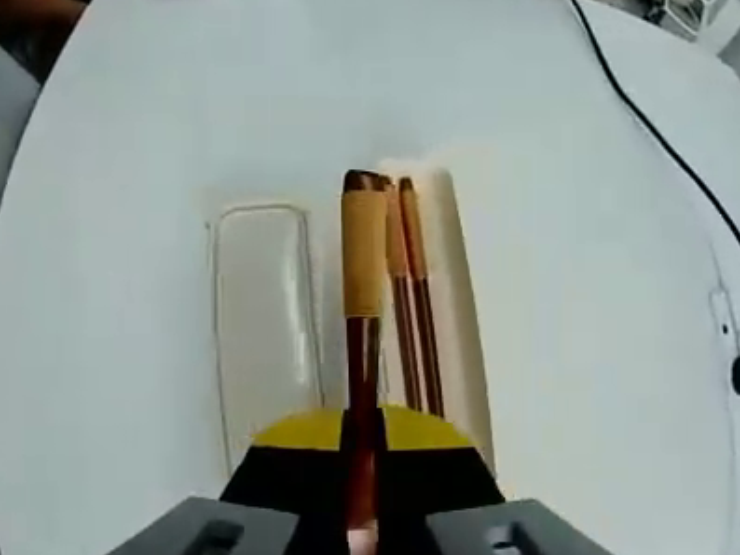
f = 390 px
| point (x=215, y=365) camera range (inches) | 7.4 |
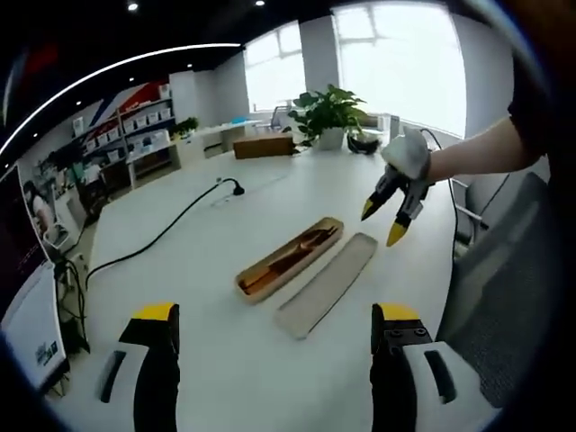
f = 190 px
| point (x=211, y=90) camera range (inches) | 176.8 |
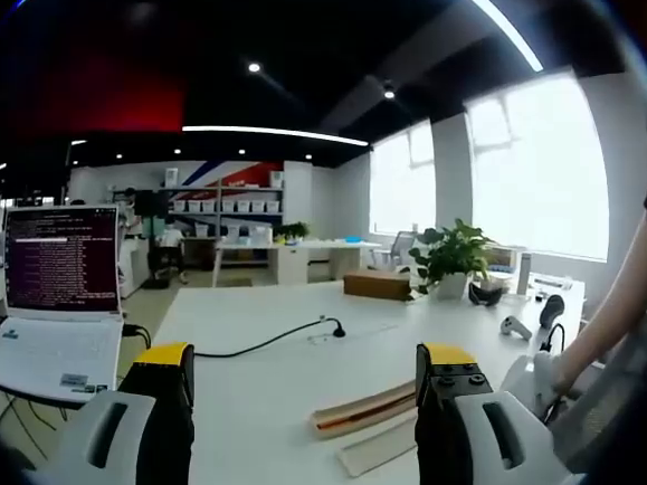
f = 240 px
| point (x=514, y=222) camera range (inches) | 77.3 |
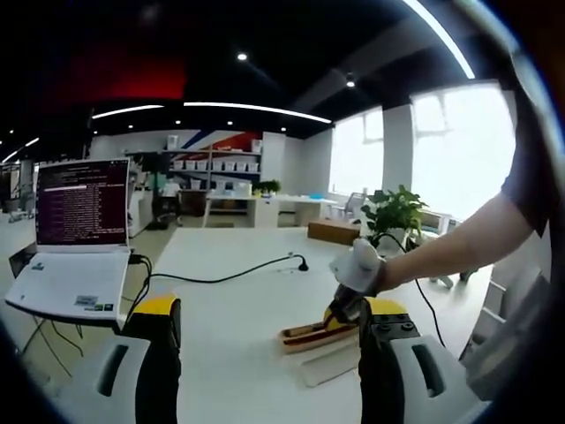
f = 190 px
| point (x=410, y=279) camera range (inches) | 9.5 |
